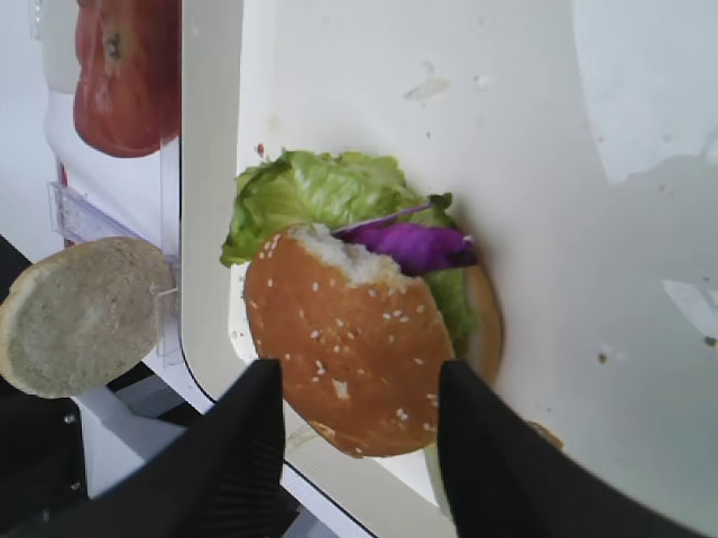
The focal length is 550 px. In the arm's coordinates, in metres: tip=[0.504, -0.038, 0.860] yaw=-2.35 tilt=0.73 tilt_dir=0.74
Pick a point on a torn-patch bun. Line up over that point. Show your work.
Torn-patch bun: at (355, 331)
Going straight down, the gripper lands at: (532, 289)
Offset right in the picture ≈ -0.021 m
Offset up in the picture ≈ 0.002 m
Picture right, in the arm's axes = (cos(yaw), sin(yaw)) = (cos(-2.35), sin(-2.35)) = (-0.703, -0.711)
Picture up, in the arm's axes = (-sin(yaw), cos(yaw)) = (0.711, -0.703)
Move = offset right × picture right + offset up × picture up = -0.021 × (-0.703, -0.711) + 0.002 × (0.711, -0.703) = (0.016, 0.014) m
New position = tip + move = (0.504, -0.038) + (0.016, 0.014) = (0.520, -0.024) m
Distance to move = √(0.016² + 0.014²) = 0.021 m
Lined up to begin with (within 0.02 m)? 0.021 ≥ 0.02, so no
